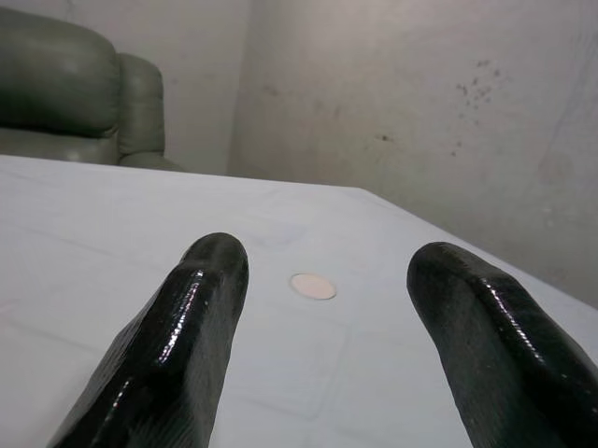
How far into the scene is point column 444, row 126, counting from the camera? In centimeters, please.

86cm

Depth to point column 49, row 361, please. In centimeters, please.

23cm

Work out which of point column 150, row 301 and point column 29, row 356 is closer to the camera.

point column 150, row 301

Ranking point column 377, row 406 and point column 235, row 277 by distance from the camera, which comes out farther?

point column 377, row 406

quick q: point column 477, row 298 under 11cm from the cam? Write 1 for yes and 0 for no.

1

